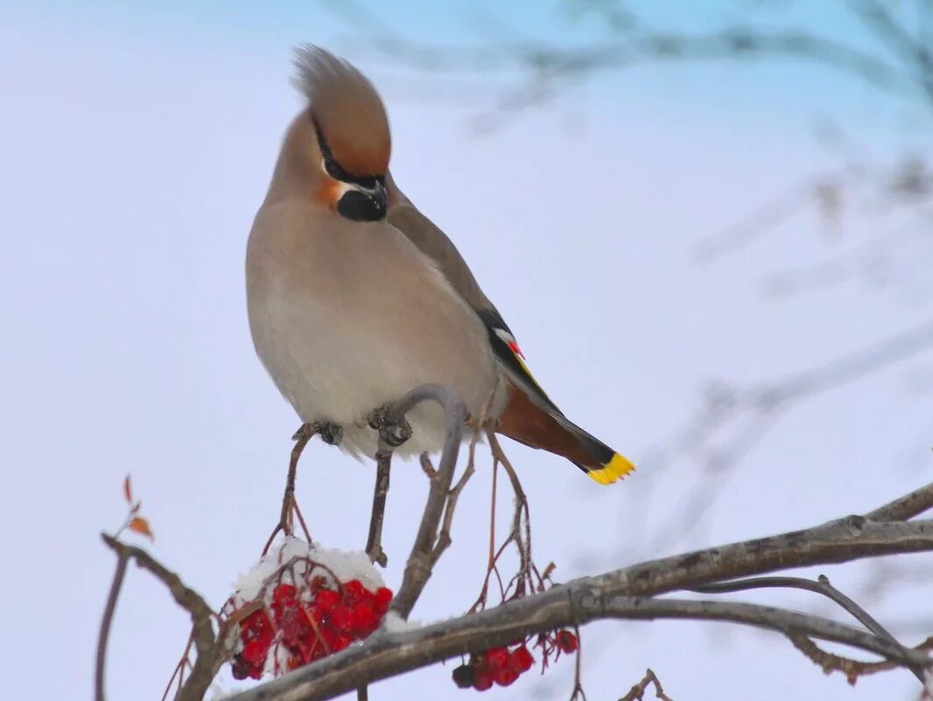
A grasp on the bird requires a jaw opening of about 0.069 metres.
The picture puts the bird at a depth of 0.656 metres.
